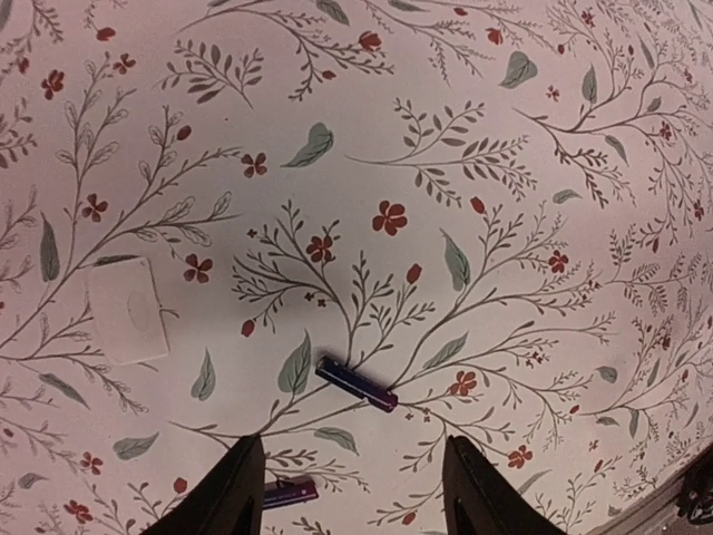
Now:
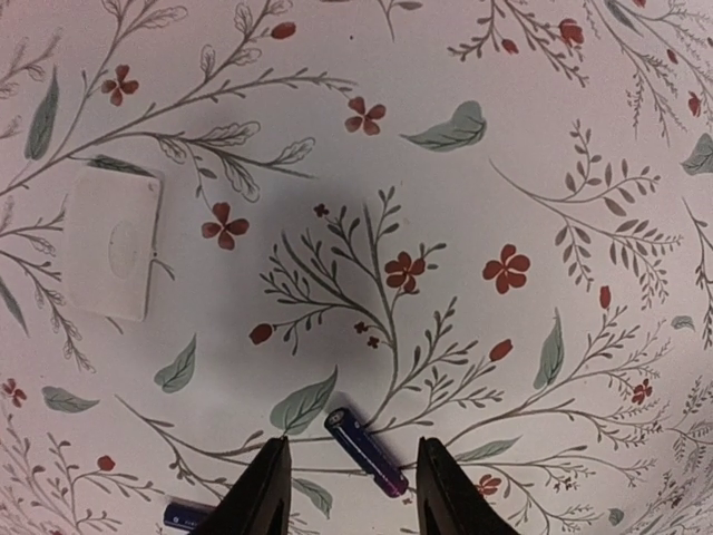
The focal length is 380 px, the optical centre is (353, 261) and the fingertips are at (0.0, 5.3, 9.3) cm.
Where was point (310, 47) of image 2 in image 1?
[204, 136]
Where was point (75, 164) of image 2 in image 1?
[84, 270]
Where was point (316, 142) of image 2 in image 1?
[232, 192]
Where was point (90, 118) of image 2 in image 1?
[83, 237]
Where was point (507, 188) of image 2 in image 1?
[364, 167]
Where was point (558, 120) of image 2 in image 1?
[382, 105]
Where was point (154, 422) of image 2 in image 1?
[202, 429]
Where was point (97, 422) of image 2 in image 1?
[162, 452]
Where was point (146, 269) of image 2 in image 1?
[158, 317]
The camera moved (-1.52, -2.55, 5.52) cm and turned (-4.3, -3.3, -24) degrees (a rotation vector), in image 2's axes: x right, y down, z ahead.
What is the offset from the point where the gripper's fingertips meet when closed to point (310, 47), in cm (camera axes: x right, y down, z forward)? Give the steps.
In image 1: (204, 136)
Lens distortion: too large to triangulate
Estimated depth ~ 10.5 cm
Right of the camera ~ -1.3 cm
Down from the camera ~ -6.7 cm
From the fingertips = (right, down, depth) - fingertips = (-1.3, -6.7, 10.5) - (0.0, 5.3, 9.3) = (-1.3, -12.0, 1.2) cm
If I closed now, would that point be between the fingertips? no
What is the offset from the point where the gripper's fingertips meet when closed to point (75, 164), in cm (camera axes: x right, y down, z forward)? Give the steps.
In image 1: (84, 270)
Lens distortion: significant, but it mostly cancels in the depth
With the camera's turn undone = (84, 270) rotated by (4.3, 3.3, 24) degrees = (137, 139)
Shift in x = 137 - 75 = 62 px
Pixels from centre = 137 - 353 = -216 px
Depth = (focal length * move right - pixels from centre * move ahead) / shift = (380 * (-1.52) - (-216) * 5.52) / 62 = (-577.6 - (-1192.32)) / 62 = 614.72 / 62 = 9.9 cm
Right of the camera ~ -9.1 cm
Down from the camera ~ -3.2 cm
From the fingertips = (right, down, depth) - fingertips = (-9.1, -3.2, 9.9) - (0.0, 5.3, 9.3) = (-9.1, -8.5, 0.6) cm
If I closed now, would that point be between the fingertips? no
